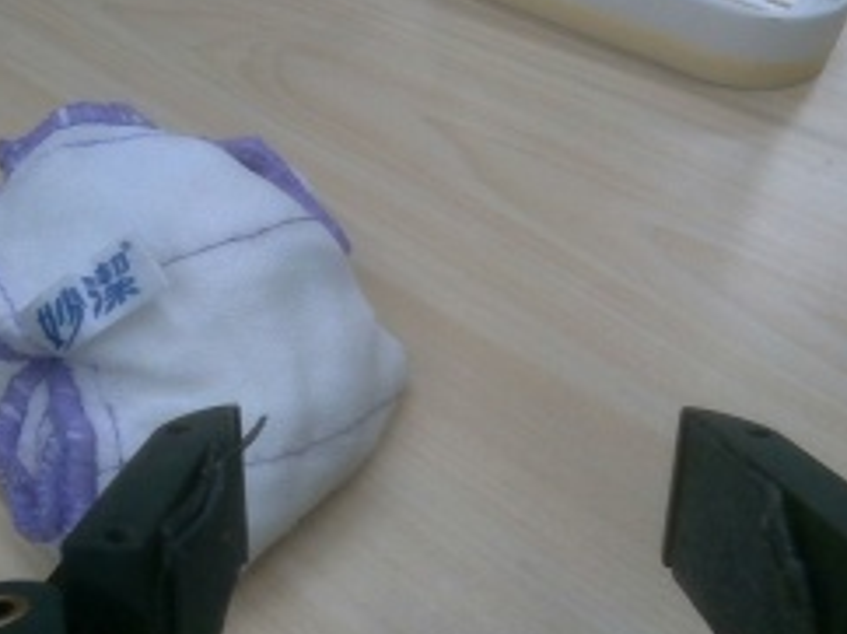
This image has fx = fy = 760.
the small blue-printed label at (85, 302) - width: 1.0 cm
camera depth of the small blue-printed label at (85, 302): 13.7 cm
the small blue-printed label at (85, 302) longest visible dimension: 2.6 cm
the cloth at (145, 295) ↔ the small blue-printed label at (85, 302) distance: 1.0 cm
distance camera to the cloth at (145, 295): 13.9 cm
